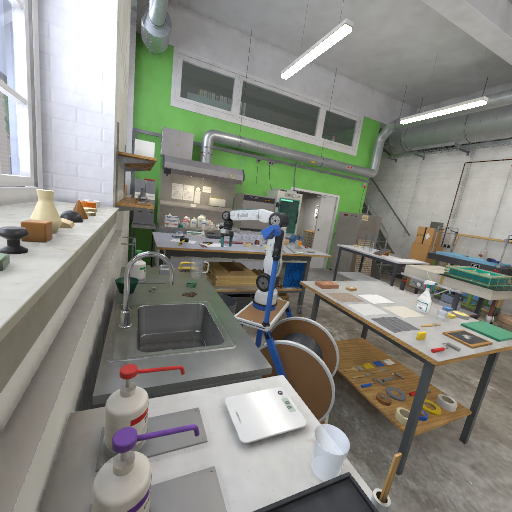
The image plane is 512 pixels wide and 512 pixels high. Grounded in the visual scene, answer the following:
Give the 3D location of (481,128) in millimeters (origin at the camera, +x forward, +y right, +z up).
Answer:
(5160, 4517, 2554)

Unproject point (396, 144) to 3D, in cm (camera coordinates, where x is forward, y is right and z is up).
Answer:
(695.8, 379.5, 301.2)

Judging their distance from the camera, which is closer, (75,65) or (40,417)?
(40,417)

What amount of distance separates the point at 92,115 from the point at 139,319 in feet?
4.057

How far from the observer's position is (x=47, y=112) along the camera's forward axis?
1.450 metres

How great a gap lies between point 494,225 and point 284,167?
473.5 centimetres

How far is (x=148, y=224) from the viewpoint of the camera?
15.356 ft

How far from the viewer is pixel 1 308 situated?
283 millimetres

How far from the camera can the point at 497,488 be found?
1.628 metres

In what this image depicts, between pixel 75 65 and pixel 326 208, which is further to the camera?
pixel 326 208

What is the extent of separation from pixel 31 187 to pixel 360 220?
6.209 metres

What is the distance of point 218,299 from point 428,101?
821.7cm

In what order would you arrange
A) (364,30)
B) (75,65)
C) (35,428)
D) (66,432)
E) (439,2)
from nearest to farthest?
(35,428) → (66,432) → (75,65) → (439,2) → (364,30)

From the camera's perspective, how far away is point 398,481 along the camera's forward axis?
1.586 m

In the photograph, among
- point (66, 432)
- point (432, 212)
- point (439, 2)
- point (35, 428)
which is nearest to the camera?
point (35, 428)

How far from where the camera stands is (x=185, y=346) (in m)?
1.397

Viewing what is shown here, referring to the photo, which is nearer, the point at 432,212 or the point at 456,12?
the point at 456,12

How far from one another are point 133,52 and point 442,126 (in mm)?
6442

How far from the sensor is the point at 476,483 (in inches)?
64.63

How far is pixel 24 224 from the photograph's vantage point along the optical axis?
0.555m

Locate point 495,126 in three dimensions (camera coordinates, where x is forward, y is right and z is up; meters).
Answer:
(4.960, 4.611, 2.493)

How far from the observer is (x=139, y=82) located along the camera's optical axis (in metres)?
4.570

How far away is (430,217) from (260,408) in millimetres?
7692
